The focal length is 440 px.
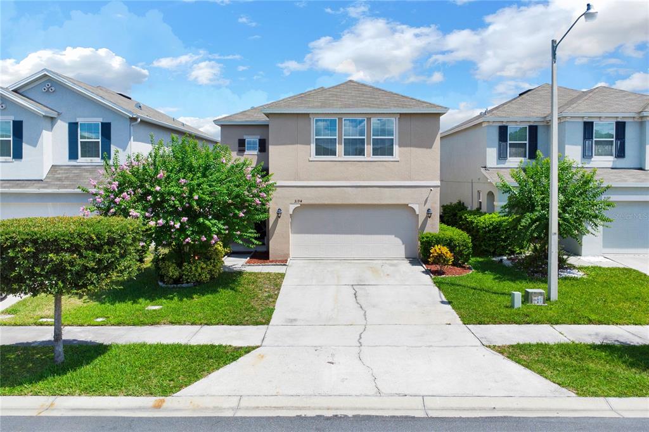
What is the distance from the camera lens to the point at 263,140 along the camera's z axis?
751 inches

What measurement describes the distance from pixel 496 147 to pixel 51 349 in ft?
57.5

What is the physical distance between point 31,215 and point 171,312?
10.7 m

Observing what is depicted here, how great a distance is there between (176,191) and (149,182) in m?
1.08

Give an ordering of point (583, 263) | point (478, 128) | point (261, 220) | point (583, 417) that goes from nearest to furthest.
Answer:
point (583, 417)
point (261, 220)
point (583, 263)
point (478, 128)

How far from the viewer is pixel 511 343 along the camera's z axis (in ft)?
28.2

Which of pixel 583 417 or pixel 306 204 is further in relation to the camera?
pixel 306 204

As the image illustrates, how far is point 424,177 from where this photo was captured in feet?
54.4

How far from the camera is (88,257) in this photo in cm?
681

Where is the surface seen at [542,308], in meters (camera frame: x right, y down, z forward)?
(5.22, 2.23, 10.67)

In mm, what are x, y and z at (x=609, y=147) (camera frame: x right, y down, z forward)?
(11858, -2836, 18516)

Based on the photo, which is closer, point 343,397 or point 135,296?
point 343,397

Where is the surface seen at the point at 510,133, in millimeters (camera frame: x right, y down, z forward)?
(8050, -3552, 19250)

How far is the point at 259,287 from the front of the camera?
12797 mm

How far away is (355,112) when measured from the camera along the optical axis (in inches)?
640

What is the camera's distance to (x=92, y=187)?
16281 mm

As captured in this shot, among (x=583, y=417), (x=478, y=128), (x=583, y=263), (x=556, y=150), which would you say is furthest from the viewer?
(x=478, y=128)

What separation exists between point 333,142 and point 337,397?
37.4 ft

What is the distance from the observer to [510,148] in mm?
19312

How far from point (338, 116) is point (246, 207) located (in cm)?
570

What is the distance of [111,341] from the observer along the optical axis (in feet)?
28.7

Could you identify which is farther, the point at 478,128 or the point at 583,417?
the point at 478,128

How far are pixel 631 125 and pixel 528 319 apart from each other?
1308 centimetres
